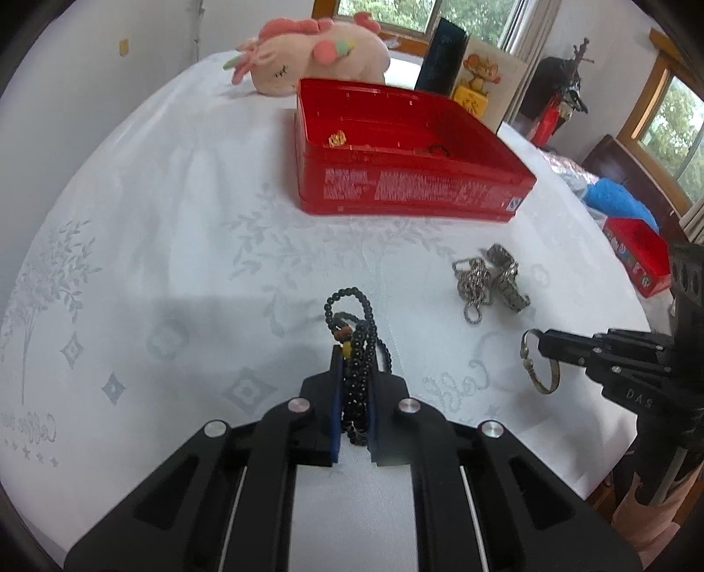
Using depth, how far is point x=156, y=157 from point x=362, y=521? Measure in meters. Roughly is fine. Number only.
0.43
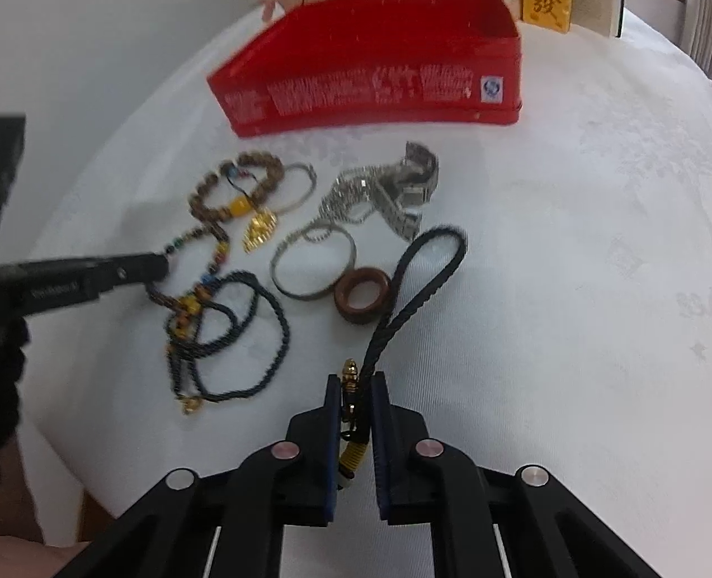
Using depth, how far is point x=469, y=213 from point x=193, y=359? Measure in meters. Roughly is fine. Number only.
0.17
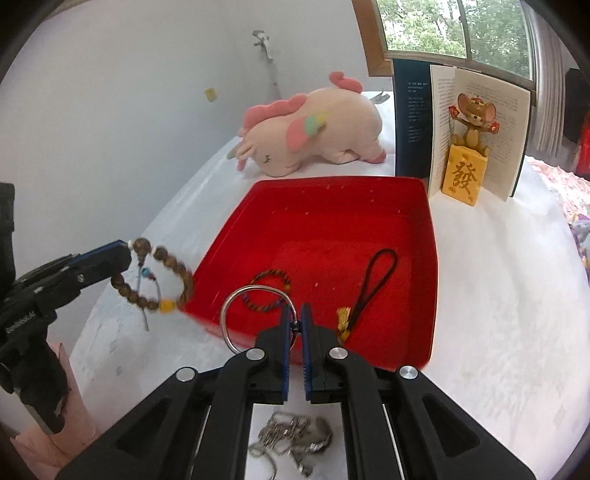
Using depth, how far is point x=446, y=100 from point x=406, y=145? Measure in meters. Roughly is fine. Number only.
0.10
